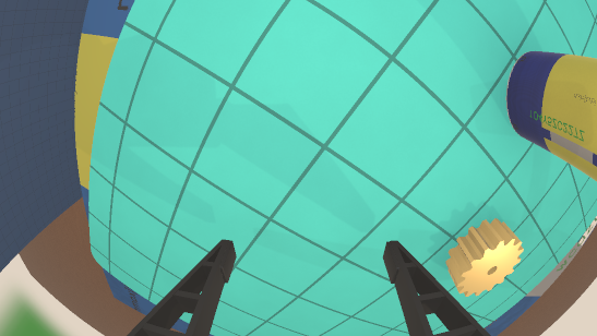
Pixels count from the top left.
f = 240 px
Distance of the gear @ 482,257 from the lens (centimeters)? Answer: approx. 11.1 centimeters
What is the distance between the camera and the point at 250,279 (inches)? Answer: approx. 6.4 inches
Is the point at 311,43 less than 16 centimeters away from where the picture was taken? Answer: yes
